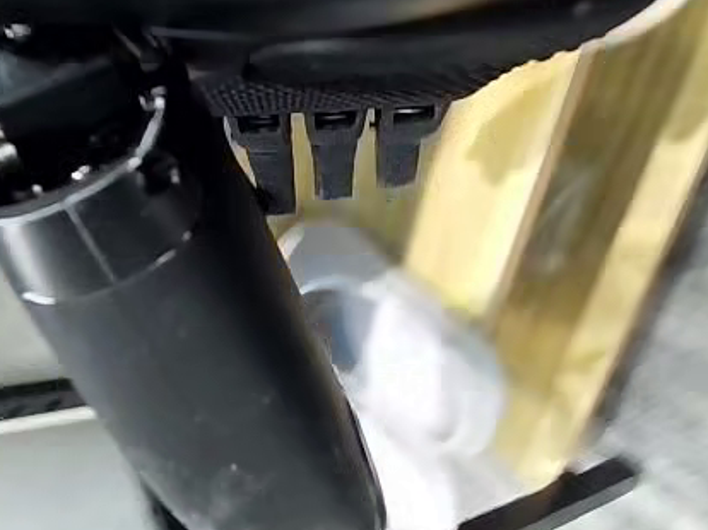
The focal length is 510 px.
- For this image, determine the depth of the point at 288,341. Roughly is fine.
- Relative to the camera, the point at 288,341 sits at a depth of 8 centimeters.
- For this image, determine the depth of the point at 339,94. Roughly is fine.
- Relative to the camera, the point at 339,94 sits at a depth of 7 centimeters.
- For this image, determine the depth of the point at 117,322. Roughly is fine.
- Relative to the camera, the point at 117,322 sits at a depth of 6 centimeters.
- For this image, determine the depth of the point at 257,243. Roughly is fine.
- Relative to the camera, the point at 257,243 sits at a depth of 8 centimeters.
